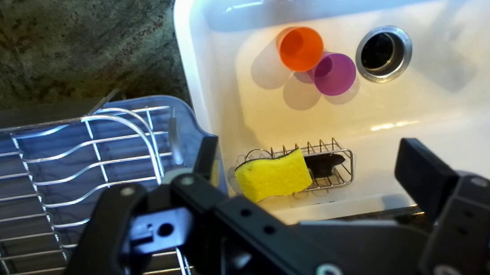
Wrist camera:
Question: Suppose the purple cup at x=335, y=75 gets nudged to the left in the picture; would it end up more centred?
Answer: Yes

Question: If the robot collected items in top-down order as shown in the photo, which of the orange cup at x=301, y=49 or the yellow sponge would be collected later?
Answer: The yellow sponge

